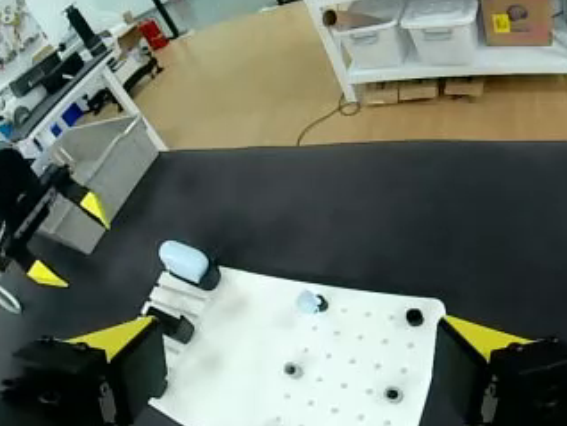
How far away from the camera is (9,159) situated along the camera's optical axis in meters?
0.323

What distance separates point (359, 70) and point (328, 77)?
422 millimetres

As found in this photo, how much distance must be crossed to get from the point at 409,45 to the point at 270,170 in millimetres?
1408

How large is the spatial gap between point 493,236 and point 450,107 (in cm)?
140.3

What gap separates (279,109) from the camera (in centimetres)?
205.8

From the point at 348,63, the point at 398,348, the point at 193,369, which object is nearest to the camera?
the point at 398,348

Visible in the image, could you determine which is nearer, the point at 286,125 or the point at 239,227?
the point at 239,227

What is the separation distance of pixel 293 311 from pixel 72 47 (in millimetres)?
4649

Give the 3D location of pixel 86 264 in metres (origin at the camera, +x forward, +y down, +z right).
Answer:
(0.508, 0.080, -0.296)

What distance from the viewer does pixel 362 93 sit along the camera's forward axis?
1773mm

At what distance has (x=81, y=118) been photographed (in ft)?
12.270

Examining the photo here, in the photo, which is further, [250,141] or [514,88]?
[250,141]

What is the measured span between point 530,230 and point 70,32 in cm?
532.5

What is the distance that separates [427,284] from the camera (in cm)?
28.2

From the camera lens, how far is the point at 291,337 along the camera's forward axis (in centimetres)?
29.7

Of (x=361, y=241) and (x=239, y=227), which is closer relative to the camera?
(x=361, y=241)

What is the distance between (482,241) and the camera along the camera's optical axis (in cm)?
28.2

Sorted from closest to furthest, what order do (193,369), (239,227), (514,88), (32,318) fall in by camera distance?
1. (193,369)
2. (239,227)
3. (32,318)
4. (514,88)

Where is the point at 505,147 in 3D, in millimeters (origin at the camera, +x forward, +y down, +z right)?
(326, -64, 221)

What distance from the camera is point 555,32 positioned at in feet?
4.086

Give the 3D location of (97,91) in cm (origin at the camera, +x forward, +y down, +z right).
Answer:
(369.4, -131.4, -210.2)

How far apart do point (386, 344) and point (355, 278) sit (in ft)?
0.234

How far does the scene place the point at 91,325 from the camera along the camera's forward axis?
16.55 inches
